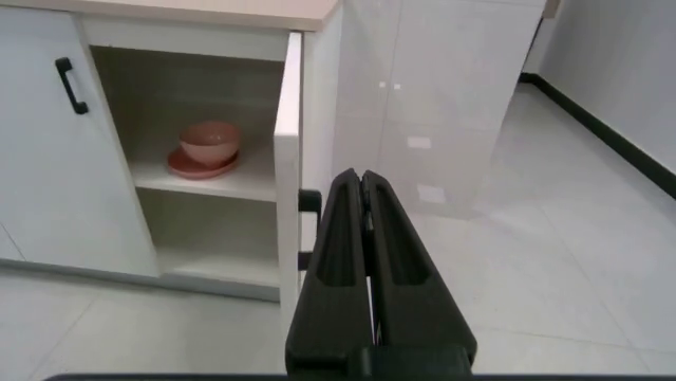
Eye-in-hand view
For this image, determine the depth of the pink bowl near (203, 138). (in m) Answer: roughly 0.836 metres
Which is the closer of the two, the black baseboard near (639, 159) or the black drawer handle near (80, 109)? Answer: the black drawer handle
Straight-line distance, the pink bowl near (203, 138) to the black drawer handle near (80, 109), in m? Answer: roughly 0.260 metres
